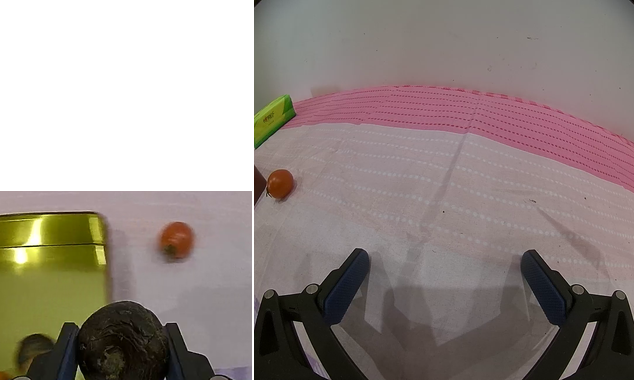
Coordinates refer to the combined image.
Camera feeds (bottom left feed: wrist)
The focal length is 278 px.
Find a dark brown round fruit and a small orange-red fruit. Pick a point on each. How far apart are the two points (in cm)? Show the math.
Dark brown round fruit: pixel (121, 349), depth ≈ 9.8 cm
Small orange-red fruit: pixel (177, 240), depth ≈ 23.6 cm
Gap across the image ≈ 6.9 cm
Depth gap = 23.6 - 9.8 = 13.8 cm
Distance = sqrt(gap across the image^2 + depth gap^2) = sqrt(6.9^2 + 13.8^2) = 15.4 cm
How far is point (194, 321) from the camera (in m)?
0.222
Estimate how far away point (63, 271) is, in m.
0.245
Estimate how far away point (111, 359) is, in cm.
9.9
